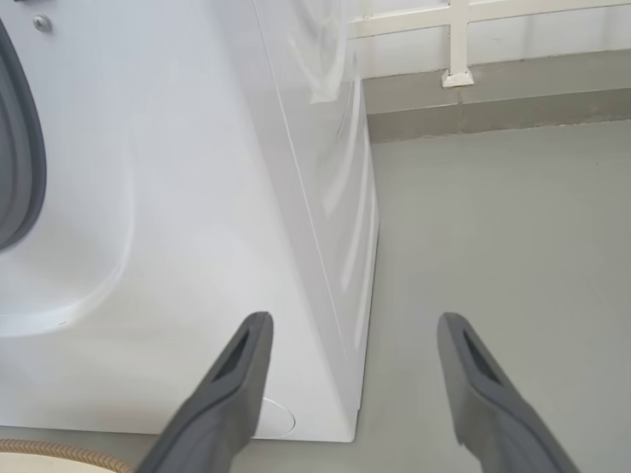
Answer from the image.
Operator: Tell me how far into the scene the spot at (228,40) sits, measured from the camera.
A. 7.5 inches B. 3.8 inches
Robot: A
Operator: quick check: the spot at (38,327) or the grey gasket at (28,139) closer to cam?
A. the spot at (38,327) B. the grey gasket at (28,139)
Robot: B
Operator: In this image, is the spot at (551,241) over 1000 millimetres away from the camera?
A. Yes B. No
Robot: B
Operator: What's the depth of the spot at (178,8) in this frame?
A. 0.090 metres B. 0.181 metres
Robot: B
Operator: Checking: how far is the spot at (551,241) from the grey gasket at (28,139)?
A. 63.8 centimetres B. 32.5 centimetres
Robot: A
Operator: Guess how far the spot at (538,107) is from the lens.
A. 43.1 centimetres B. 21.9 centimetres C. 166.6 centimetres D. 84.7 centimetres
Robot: D
